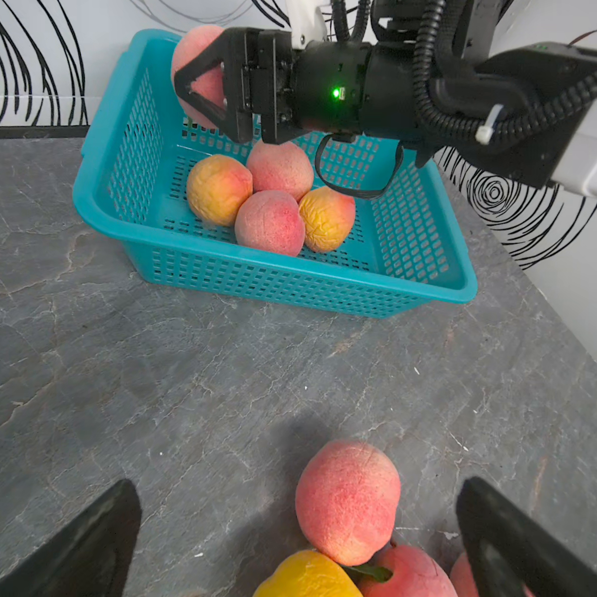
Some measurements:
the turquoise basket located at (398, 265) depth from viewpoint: 42 centimeters
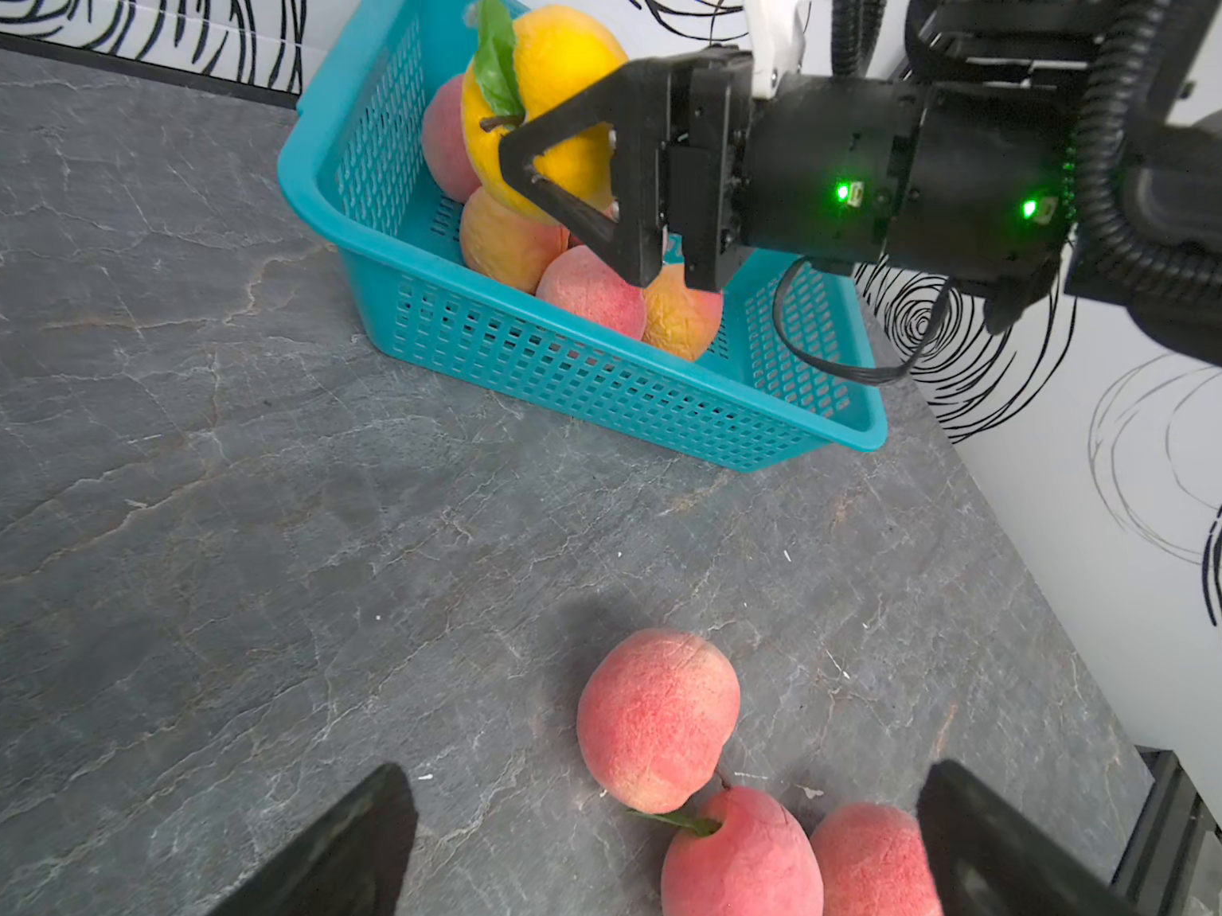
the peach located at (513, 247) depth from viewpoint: 34 centimeters
